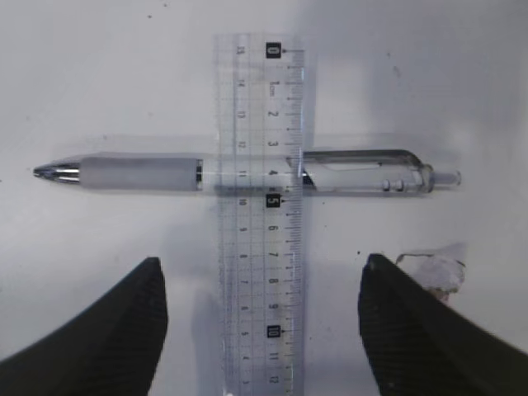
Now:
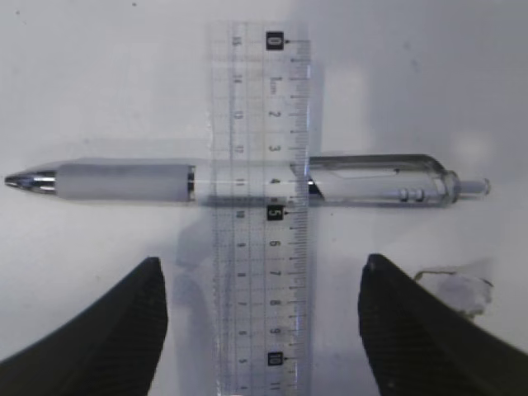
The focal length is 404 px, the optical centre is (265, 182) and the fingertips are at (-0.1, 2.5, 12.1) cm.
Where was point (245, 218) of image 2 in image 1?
[247, 206]
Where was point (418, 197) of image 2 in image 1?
[398, 187]
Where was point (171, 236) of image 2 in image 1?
[180, 221]
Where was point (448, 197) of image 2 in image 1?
[424, 187]
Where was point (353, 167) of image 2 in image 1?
[342, 160]
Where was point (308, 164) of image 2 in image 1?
[303, 158]
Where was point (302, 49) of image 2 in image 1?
[297, 57]
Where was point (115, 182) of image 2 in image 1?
[132, 173]
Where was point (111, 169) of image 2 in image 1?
[129, 162]
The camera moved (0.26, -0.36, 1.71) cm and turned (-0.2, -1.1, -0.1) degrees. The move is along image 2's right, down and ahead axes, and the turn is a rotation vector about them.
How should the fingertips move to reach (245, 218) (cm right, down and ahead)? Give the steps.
Same point in image 1: (247, 206)
Lens distortion: small, but the shift is too small to rely on once the turn is undone
Depth by eye ≈ 12.9 cm
Right of the camera = (x - centre x) · depth / focal length = (245 - 265) · 12.9 / 404 = -0.6 cm
Down from the camera = (y - centre y) · depth / focal length = (218 - 182) · 12.9 / 404 = 1.1 cm
Offset = (right, down, depth) - fingertips = (-0.6, 1.1, 12.9) - (-0.1, 2.5, 12.1) = (-0.5, -1.4, 0.8) cm
Between the fingers? maybe
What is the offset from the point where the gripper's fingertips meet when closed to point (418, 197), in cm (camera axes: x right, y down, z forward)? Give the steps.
Same point in image 1: (398, 187)
Lens distortion: small
With the camera's turn undone = (398, 187) rotated by (0.2, 1.1, 0.1) degrees = (407, 186)
Shift in x = 407 - 418 = -11 px
Pixels from centre = 407 - 265 = 142 px
Depth = (focal length · move right - pixels from centre · move ahead) / shift = (404 · 0.26 - 142 · 1.71) / (-11) = (105.04 - 242.82) / (-11) = -137.78 / (-11) = 12.5 cm
Right of the camera = (x - centre x) · depth / focal length = (418 - 265) · 12.5 / 404 = 4.7 cm
Down from the camera = (y - centre y) · depth / focal length = (197 - 182) · 12.5 / 404 = 0.5 cm
Offset = (right, down, depth) - fingertips = (4.7, 0.5, 12.5) - (-0.1, 2.5, 12.1) = (4.8, -2.0, 0.4) cm
Between the fingers? maybe
